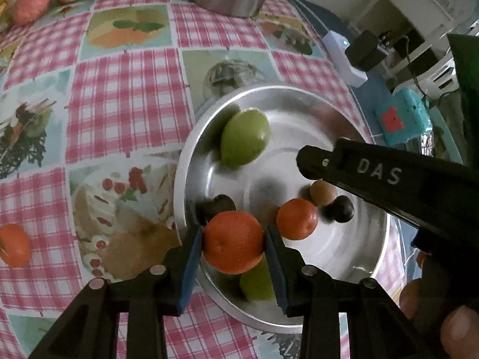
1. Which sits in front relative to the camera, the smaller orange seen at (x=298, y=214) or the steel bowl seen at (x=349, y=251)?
Comparing the smaller orange seen at (x=298, y=214) and the steel bowl seen at (x=349, y=251), the smaller distance from the camera belongs to the smaller orange.
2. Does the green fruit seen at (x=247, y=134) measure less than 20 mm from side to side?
No
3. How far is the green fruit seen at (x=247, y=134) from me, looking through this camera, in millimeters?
Looking through the camera, the green fruit seen at (x=247, y=134) is about 162 mm away.
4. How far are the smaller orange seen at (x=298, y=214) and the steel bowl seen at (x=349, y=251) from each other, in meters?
As the crow flies, the smaller orange seen at (x=298, y=214) to the steel bowl seen at (x=349, y=251) is 0.102 m.
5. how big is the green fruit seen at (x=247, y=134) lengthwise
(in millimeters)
The longest visible dimension of the green fruit seen at (x=247, y=134) is 54 mm.
